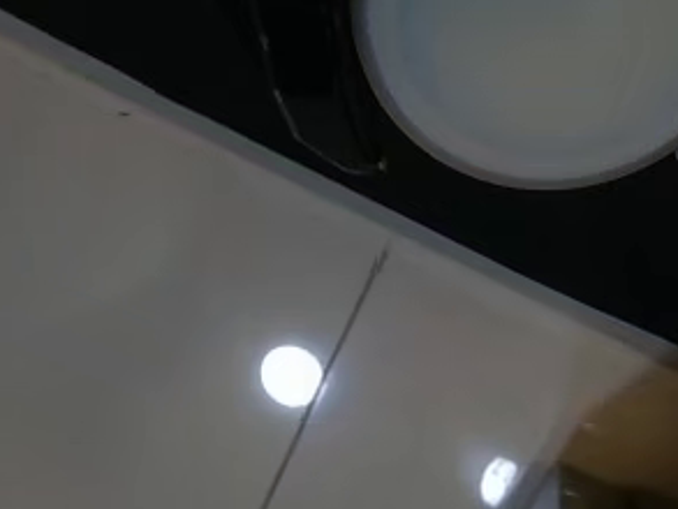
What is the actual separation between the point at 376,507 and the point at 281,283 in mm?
224

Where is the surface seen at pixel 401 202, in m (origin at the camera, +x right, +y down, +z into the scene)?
(0.053, -0.043, 0.769)

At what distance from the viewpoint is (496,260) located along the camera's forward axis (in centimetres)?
76.6

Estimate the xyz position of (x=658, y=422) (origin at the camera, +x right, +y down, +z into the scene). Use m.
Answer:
(0.278, 0.147, 0.777)

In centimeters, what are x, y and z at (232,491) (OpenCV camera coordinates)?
(-9.6, 21.8, 86.2)

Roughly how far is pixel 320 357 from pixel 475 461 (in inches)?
6.54

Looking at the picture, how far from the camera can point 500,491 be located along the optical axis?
0.814 meters

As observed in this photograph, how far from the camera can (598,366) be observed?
0.773m

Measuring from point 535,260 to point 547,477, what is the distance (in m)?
0.201

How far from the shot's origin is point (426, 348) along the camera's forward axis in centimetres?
79.7

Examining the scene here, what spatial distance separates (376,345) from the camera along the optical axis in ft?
2.642

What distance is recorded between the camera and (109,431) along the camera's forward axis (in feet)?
2.853

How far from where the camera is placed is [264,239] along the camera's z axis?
0.801 meters

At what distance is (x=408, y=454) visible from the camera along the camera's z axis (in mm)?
823

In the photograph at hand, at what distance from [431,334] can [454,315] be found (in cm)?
2.6

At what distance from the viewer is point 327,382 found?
822 millimetres

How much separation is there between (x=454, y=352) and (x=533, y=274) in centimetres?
9.8

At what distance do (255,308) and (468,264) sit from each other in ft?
0.624
